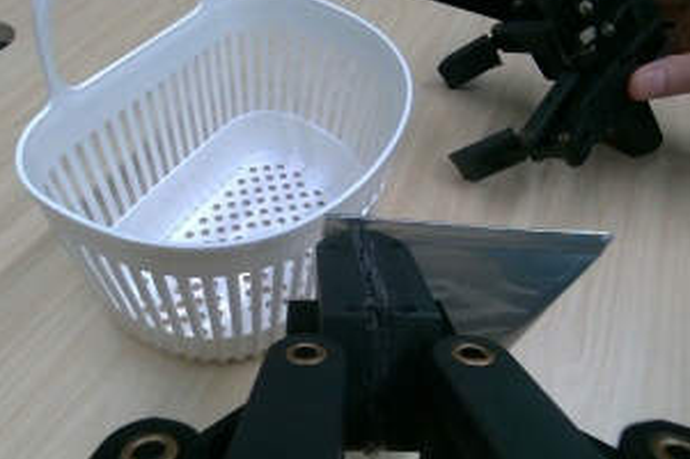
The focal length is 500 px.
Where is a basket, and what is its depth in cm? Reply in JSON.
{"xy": [193, 154], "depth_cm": 26.6}
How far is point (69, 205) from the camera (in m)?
0.197
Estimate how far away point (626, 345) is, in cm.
25.4
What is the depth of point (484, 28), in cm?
43.1
